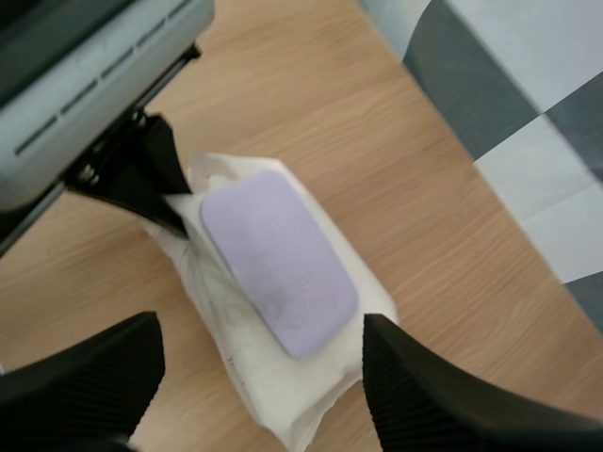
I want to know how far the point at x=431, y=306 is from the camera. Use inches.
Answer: 12.9 inches
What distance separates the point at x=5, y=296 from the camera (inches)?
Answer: 9.9 inches
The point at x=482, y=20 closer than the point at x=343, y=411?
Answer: no
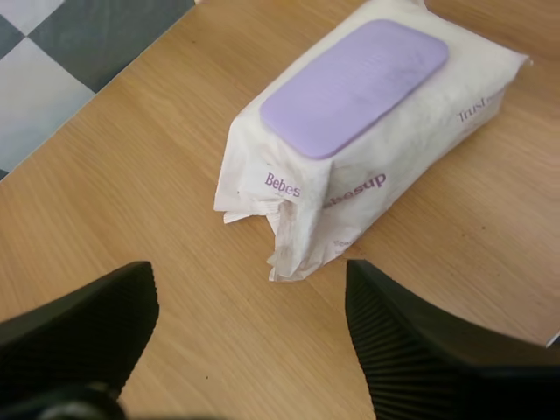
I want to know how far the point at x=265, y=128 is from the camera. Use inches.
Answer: 8.3 inches
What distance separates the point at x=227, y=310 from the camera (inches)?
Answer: 10.1 inches
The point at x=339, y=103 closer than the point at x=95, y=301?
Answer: no
